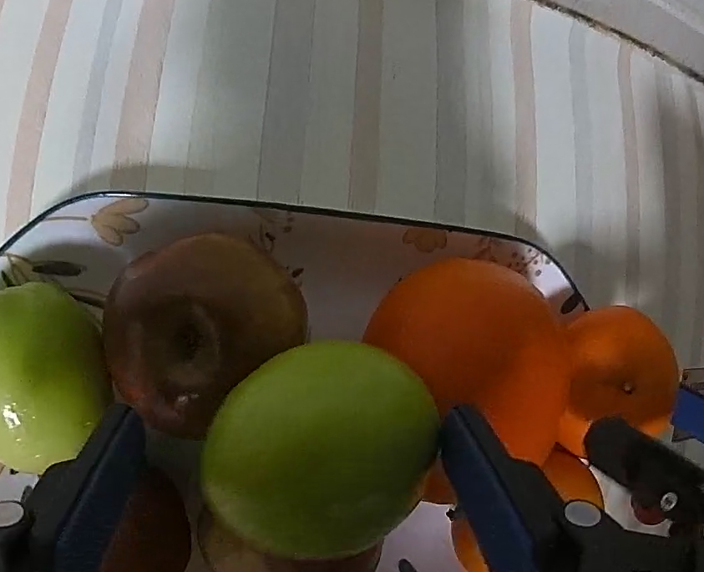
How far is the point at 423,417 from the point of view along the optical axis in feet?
0.372

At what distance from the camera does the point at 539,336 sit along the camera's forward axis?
0.151 meters

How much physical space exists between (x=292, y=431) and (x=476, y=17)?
222mm

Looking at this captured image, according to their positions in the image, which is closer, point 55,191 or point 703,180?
point 55,191

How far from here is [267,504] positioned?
9.9 cm

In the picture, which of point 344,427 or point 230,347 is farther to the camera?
point 230,347

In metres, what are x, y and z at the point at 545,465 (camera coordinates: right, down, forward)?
(0.074, 0.067, 0.175)

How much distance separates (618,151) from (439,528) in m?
0.221

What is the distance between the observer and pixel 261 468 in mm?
99

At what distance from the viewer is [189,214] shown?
166 mm

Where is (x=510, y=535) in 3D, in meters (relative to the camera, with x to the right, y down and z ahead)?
(0.029, 0.043, 0.079)

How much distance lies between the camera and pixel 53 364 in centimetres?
12.3

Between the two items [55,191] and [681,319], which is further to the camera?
[681,319]

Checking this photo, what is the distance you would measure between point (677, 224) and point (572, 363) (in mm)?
173

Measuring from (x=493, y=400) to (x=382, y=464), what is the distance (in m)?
0.053

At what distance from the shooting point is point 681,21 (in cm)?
23.4

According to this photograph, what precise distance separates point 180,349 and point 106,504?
0.168 feet

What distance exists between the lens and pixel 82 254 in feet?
0.531

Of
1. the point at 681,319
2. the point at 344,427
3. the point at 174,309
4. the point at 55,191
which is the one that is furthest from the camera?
the point at 681,319

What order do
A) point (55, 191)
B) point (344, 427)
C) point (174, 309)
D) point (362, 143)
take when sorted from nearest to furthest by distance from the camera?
1. point (344, 427)
2. point (174, 309)
3. point (55, 191)
4. point (362, 143)

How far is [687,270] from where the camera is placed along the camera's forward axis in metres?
0.279

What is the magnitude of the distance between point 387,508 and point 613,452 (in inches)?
3.41

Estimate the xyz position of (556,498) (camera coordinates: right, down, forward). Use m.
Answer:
(0.039, 0.039, 0.083)
